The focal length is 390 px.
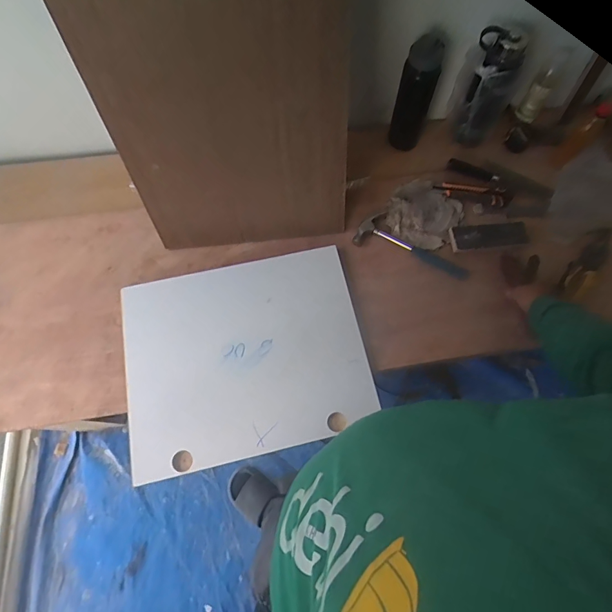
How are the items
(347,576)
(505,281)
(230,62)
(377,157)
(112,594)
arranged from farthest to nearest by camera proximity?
(112,594) > (377,157) > (505,281) > (230,62) > (347,576)

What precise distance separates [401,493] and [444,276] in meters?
0.67

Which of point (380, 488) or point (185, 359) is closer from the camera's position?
point (380, 488)

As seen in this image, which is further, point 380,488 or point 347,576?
point 380,488

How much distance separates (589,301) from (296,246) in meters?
0.65

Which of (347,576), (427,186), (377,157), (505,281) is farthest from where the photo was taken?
(377,157)

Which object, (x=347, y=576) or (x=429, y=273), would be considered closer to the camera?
(x=347, y=576)

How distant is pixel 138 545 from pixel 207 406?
0.84m

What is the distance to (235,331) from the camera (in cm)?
79.7

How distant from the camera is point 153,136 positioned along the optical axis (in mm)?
679

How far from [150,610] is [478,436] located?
1.37m

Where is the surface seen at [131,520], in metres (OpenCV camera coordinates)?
(-0.557, 0.688, 1.317)

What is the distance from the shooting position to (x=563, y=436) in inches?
8.97

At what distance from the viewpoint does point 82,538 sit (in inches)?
50.82

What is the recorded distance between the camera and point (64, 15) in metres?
0.53

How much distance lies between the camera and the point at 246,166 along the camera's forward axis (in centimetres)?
75.6

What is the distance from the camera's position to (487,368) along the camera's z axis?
1.37 m

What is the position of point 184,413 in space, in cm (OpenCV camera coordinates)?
(-22.6, 20.1, 75.9)

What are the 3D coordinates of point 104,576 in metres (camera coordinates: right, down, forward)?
(-0.610, 0.823, 1.255)

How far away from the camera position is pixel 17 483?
4.308 ft

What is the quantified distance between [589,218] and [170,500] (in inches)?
56.78

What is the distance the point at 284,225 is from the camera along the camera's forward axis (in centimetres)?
87.3

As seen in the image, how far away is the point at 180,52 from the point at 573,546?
70.3 centimetres
